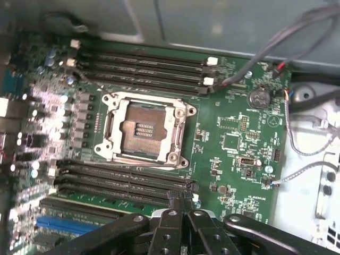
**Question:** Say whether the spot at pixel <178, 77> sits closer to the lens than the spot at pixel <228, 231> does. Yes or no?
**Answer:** No.

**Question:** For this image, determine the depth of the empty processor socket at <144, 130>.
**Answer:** 22.4 cm.

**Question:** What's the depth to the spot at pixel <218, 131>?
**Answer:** 22.0 cm.

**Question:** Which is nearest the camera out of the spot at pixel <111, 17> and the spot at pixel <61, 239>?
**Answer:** The spot at pixel <111, 17>.

